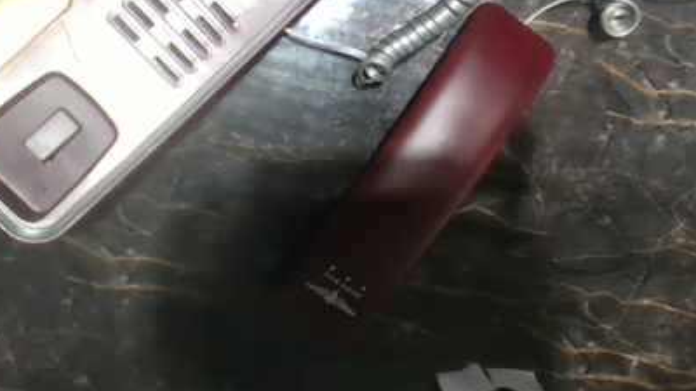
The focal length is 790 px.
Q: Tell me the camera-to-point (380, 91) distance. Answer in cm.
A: It's about 40 cm away.
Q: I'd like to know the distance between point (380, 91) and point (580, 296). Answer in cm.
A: 16 cm
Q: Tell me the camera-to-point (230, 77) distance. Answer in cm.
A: The camera is 36 cm from point (230, 77).
